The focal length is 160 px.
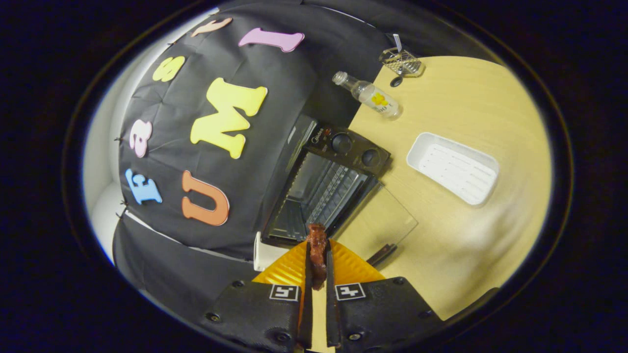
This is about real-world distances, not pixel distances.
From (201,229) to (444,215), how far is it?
42.10 inches

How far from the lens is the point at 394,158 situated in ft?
1.064

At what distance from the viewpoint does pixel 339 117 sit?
599mm

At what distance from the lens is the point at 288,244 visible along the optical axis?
38.6 centimetres

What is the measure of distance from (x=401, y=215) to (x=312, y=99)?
0.561 meters

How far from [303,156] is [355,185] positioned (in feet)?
0.455

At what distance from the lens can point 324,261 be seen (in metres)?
0.104

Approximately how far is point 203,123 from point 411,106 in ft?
2.588

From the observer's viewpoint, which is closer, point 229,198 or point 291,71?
point 291,71

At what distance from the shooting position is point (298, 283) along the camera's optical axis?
7.2cm

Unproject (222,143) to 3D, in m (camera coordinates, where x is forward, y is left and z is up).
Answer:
(0.594, 0.406, 0.186)

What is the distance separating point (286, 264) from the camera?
9.5cm

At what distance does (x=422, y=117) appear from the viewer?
263 mm

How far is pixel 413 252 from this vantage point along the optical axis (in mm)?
203

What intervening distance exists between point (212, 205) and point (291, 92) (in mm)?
718

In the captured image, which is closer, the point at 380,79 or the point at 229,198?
the point at 380,79

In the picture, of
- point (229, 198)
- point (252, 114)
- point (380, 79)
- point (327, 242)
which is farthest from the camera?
point (229, 198)

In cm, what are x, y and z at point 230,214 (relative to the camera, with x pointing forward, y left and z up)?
(72.0, 44.0, -19.5)

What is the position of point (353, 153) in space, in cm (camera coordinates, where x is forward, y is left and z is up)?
(27.9, -7.1, 5.7)

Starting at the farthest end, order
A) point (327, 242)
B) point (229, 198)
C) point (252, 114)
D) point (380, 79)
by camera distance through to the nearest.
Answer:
point (229, 198) > point (252, 114) > point (380, 79) > point (327, 242)

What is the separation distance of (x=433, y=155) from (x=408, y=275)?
0.241 meters

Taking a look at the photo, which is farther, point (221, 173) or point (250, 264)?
point (250, 264)

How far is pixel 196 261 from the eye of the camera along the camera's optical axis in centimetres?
54.6
